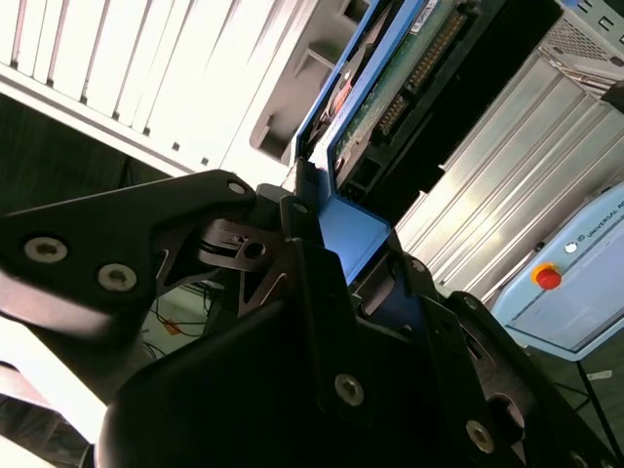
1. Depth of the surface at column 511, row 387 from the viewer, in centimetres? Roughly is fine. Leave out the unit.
10
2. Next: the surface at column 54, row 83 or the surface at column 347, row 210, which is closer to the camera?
surface at column 347, row 210
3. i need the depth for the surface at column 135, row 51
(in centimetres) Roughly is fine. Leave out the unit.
44
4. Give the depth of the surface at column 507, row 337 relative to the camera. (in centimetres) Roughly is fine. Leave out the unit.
11
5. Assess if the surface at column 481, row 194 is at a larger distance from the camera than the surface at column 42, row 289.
yes
